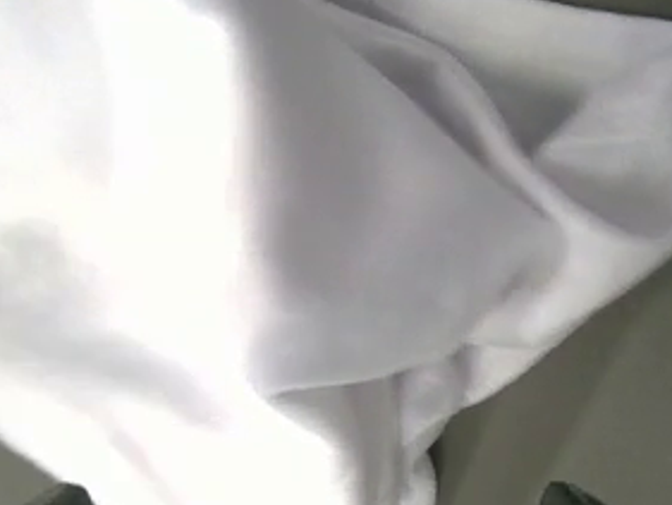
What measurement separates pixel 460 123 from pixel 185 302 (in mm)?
78

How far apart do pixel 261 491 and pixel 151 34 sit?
10.9 cm

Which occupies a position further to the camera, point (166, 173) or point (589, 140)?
point (166, 173)

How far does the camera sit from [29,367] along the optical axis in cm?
25.4

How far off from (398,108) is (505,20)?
0.092 feet

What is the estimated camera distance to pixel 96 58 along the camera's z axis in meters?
0.202

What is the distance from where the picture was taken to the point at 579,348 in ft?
0.672

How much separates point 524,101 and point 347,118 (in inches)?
1.54

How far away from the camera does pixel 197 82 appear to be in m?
0.183

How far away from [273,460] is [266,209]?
76 millimetres

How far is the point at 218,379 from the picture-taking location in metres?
0.230

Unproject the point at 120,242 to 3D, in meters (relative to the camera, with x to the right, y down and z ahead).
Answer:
(-0.053, -0.002, 0.231)

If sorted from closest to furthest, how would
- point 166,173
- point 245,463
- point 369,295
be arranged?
point 369,295
point 166,173
point 245,463

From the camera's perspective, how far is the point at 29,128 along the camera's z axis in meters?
0.229

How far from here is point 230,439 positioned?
23.0cm

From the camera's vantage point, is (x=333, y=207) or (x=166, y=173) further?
(x=166, y=173)

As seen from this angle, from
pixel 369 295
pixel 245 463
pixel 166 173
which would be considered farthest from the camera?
pixel 245 463

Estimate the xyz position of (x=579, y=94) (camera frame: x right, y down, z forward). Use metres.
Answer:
(0.046, -0.030, 0.183)

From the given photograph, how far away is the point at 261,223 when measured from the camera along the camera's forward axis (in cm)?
16.6

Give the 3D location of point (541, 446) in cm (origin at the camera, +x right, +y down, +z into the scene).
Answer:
(4.9, 4.6, 22.0)

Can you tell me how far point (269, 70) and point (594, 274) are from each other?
69 mm

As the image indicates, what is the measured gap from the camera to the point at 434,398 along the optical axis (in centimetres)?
20.4
